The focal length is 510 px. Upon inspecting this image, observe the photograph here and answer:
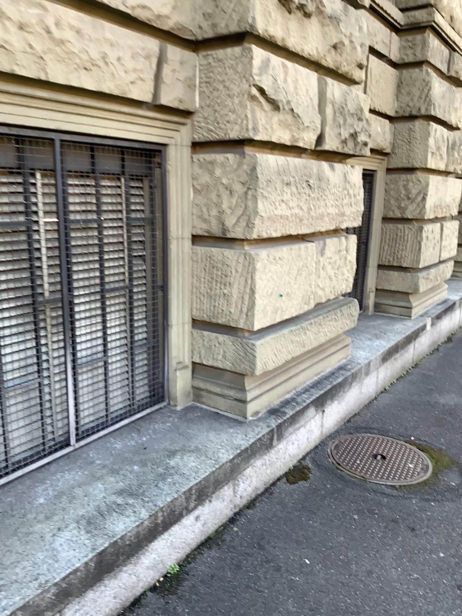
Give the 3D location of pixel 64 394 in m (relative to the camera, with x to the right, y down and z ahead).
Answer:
(-0.84, 0.48, 2.61)

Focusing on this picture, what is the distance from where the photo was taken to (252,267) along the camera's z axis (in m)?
2.80

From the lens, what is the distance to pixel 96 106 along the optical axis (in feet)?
7.57

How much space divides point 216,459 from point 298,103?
6.70 ft

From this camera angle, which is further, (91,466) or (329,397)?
(329,397)

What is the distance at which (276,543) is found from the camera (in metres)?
2.41

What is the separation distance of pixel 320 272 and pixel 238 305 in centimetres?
94

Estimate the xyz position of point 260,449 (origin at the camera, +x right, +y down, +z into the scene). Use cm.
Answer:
(17, 84, 287)

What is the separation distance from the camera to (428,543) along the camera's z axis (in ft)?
8.07

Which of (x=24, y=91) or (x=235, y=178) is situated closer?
(x=24, y=91)

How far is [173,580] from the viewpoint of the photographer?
219 centimetres

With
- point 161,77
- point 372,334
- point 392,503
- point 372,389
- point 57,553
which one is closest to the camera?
point 57,553

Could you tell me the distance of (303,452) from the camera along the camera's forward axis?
3.26 meters

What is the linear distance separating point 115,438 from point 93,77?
1.76 metres

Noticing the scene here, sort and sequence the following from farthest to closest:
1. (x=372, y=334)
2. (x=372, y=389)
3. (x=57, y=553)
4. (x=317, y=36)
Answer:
(x=372, y=334)
(x=372, y=389)
(x=317, y=36)
(x=57, y=553)

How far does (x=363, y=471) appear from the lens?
3064mm

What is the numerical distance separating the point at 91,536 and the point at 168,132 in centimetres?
196

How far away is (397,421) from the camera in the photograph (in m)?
3.79

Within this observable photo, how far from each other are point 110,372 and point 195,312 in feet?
1.93

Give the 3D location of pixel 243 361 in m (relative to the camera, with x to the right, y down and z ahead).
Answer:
(0.07, 0.34, 2.88)

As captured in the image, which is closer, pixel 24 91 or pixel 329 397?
pixel 24 91

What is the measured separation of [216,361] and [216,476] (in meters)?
0.68

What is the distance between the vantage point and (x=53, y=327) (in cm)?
252
